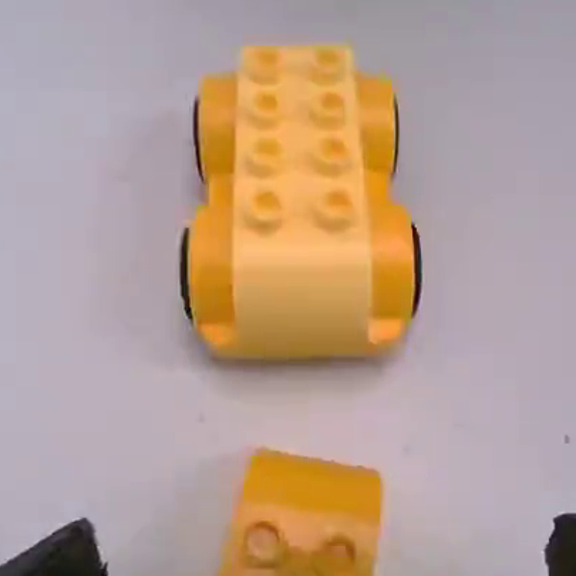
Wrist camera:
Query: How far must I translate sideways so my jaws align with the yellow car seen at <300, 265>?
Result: Left 0.6 cm
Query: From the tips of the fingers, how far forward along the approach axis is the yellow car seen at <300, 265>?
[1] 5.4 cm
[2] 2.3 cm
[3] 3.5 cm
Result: [1]
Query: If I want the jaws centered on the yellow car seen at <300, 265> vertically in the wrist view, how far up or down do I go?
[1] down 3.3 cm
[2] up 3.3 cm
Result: [2]
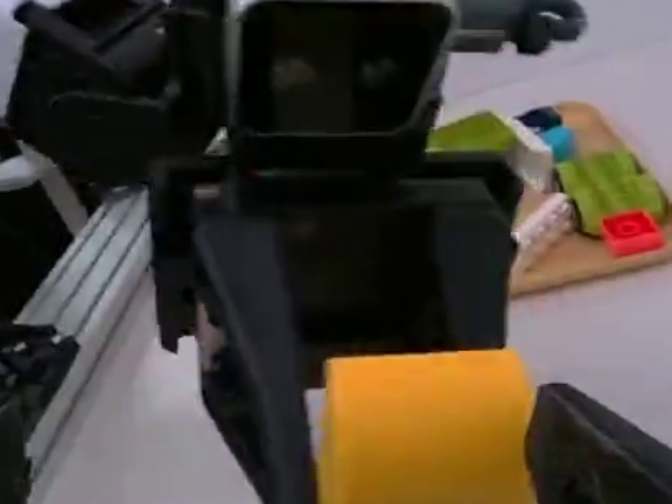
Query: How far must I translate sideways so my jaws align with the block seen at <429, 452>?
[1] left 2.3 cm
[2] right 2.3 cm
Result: [2]
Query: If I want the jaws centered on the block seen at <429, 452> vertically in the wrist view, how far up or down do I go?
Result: Down 0.6 cm
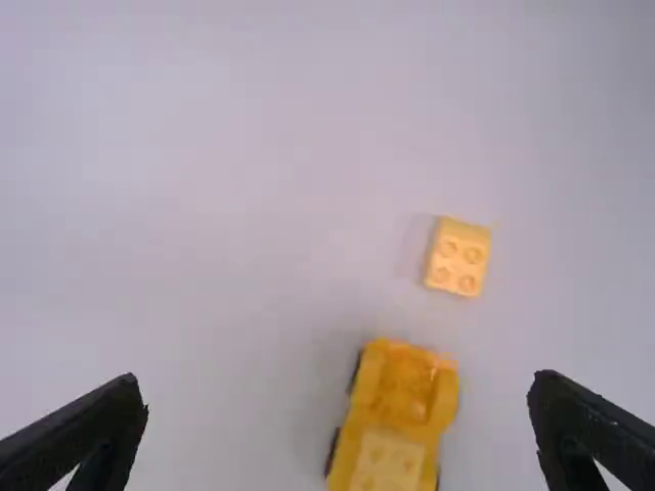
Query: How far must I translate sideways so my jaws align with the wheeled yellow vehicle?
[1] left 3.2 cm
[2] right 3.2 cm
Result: [2]
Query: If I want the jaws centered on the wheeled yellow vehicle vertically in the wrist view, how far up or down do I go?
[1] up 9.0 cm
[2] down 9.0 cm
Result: [2]
